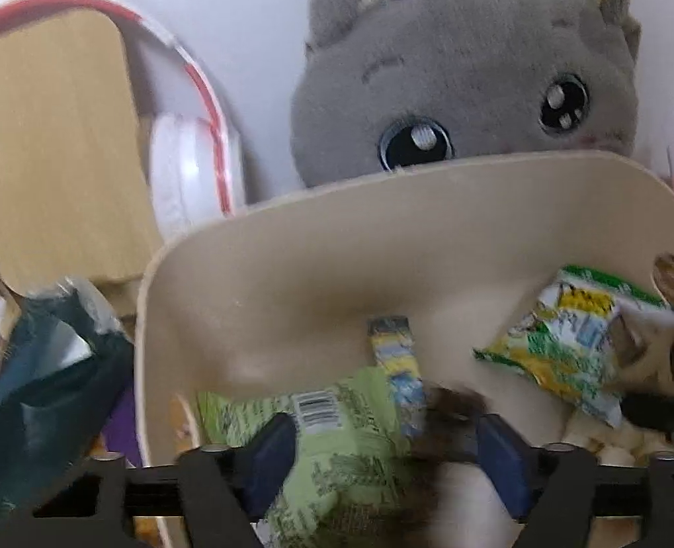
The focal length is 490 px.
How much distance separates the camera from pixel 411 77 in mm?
261

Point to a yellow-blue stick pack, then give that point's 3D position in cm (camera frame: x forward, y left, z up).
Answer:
(391,350), at (28.3, -3.1, -4.4)

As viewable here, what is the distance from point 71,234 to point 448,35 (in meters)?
0.27

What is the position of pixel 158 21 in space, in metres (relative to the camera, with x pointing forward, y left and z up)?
(0.250, 0.107, 0.148)

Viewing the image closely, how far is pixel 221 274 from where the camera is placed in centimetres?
24.0

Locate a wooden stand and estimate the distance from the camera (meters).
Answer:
[34,138], 0.255 meters

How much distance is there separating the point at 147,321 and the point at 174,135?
0.404 ft

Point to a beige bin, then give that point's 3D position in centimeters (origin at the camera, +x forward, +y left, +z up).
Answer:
(404,218), at (26.4, -3.6, 3.0)

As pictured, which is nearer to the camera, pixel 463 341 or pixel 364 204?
pixel 364 204

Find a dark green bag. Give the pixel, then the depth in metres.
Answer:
(34, 390), 0.234 metres

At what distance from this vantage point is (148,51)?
0.846 feet

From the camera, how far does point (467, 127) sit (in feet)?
0.91

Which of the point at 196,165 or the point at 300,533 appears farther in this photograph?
the point at 196,165

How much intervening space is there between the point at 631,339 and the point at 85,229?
0.34 meters

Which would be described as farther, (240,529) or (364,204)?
(364,204)

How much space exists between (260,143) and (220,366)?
0.15 m

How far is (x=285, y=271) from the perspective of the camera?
0.861 ft

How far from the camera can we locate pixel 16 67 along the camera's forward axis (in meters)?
0.23

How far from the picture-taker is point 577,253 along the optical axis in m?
0.32

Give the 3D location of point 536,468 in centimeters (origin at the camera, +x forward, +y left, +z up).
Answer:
(8.9, -4.0, -3.9)

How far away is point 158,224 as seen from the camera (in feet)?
0.92
